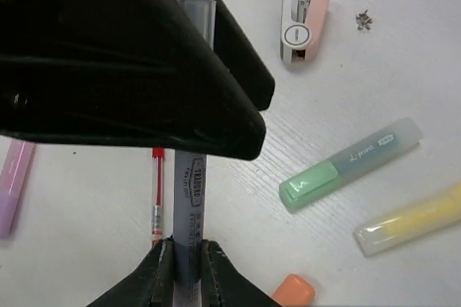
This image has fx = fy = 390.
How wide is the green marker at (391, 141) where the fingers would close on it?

roughly 2.4 cm

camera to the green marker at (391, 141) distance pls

Around 30.4 cm.

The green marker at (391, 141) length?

Roughly 12.0 cm at its longest.

